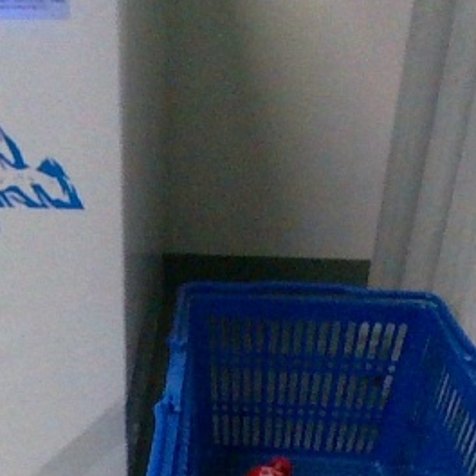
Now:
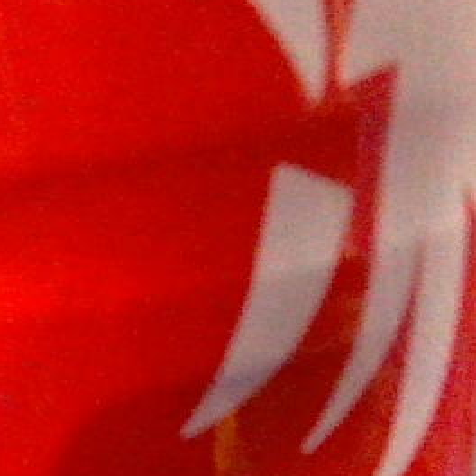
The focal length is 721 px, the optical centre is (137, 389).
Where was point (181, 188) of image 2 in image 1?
out of view
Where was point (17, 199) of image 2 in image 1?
out of view
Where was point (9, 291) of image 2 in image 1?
out of view
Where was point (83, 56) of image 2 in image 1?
out of view
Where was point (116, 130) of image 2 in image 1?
out of view
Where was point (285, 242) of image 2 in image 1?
out of view
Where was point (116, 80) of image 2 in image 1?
out of view
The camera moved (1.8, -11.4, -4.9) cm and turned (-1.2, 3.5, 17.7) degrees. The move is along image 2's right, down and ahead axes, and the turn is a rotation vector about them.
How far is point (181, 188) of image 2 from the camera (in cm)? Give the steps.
Match in image 1: out of view, so can't triangulate
Estimated depth ≈ 5.2 cm
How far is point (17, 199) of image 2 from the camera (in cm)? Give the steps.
Match in image 1: out of view, so can't triangulate
Estimated depth ≈ 5.2 cm
